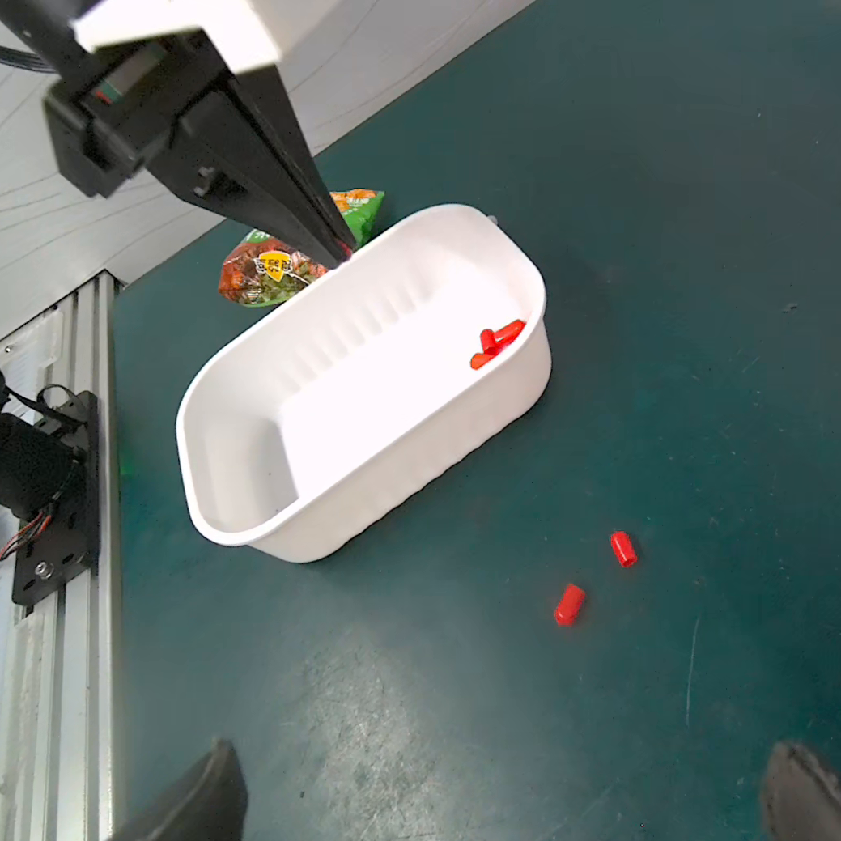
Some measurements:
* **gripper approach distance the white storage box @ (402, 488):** 9.8in
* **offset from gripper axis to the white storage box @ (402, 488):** left: 2.4in, down: 3.0in
